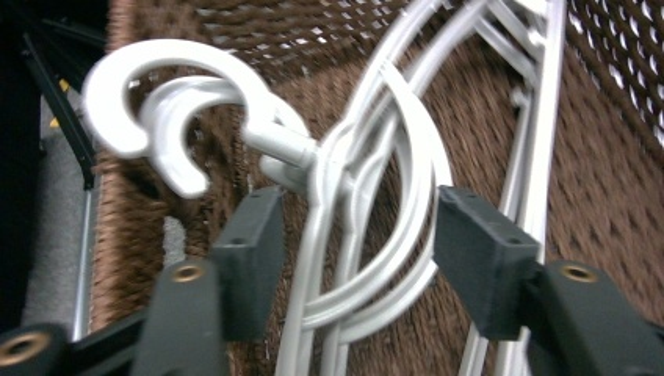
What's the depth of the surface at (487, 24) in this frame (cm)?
roughly 21.2 cm

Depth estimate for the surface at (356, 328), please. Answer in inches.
roughly 5.6 in

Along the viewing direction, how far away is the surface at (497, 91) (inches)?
roughly 9.1 in

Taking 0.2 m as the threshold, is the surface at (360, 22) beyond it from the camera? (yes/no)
yes

